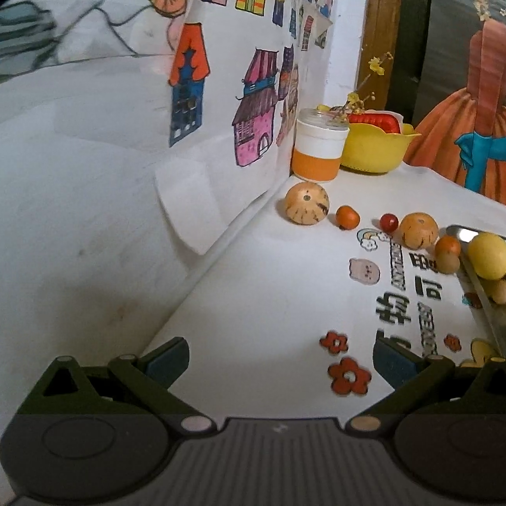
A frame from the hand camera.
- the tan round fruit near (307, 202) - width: 4.9 centimetres
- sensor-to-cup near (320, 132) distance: 38.1 centimetres
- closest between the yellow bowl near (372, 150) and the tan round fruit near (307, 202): the tan round fruit
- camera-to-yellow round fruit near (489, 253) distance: 26.3 centimetres
